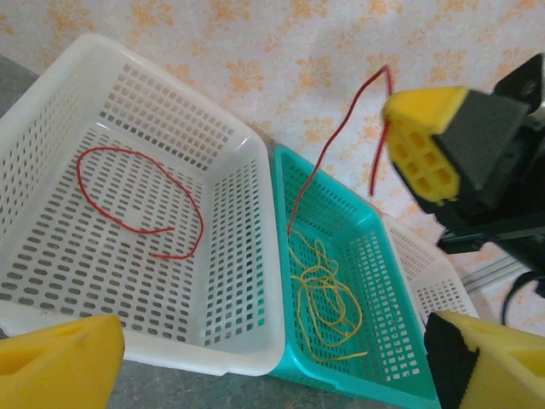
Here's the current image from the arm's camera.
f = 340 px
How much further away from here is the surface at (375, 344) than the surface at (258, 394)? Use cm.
Around 12.5 centimeters.
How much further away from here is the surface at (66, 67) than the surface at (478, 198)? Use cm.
Around 15.5 centimeters.
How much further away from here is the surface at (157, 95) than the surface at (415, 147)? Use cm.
Around 25.6 centimeters.
